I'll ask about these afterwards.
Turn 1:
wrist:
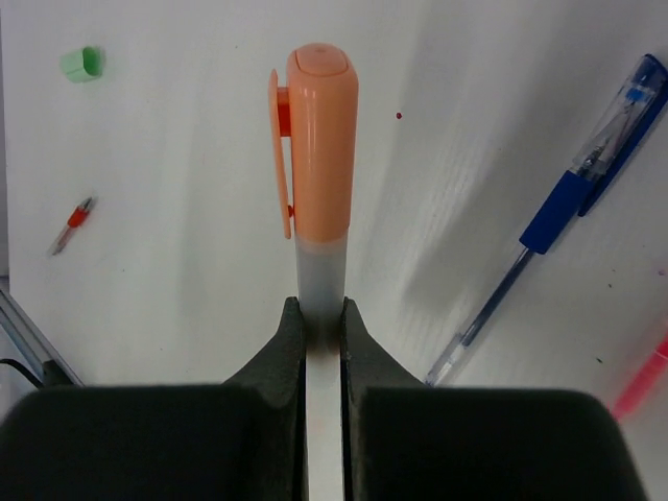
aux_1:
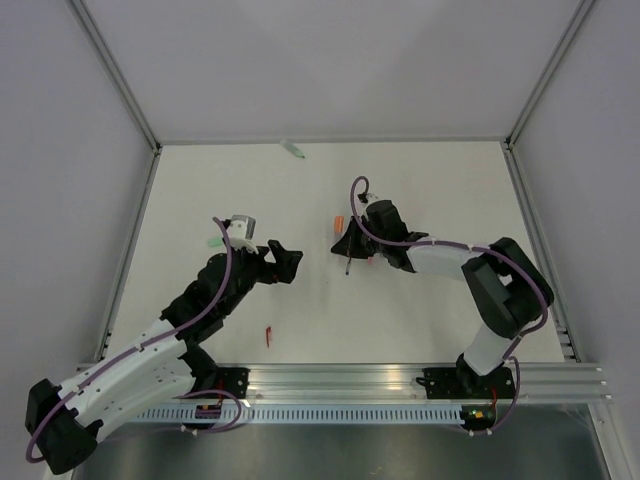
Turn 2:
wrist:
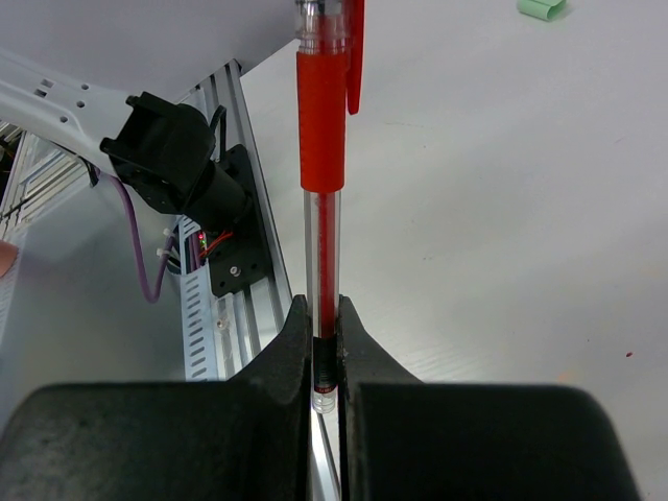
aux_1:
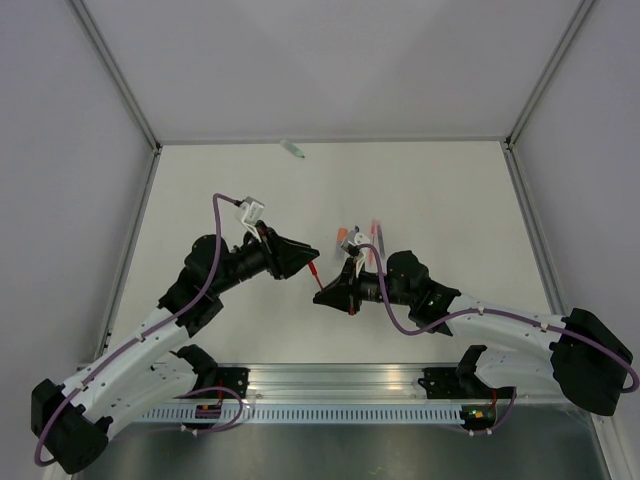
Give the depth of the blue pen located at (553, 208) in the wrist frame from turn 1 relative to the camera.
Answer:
0.141 metres
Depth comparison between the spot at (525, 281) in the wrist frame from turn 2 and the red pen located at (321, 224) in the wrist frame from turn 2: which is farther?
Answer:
the spot at (525, 281) in the wrist frame from turn 2
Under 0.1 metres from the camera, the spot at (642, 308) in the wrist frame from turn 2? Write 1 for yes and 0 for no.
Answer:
0
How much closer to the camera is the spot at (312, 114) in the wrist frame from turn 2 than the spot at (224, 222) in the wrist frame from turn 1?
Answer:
0.178 metres
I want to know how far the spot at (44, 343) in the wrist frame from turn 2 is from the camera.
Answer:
0.542 metres
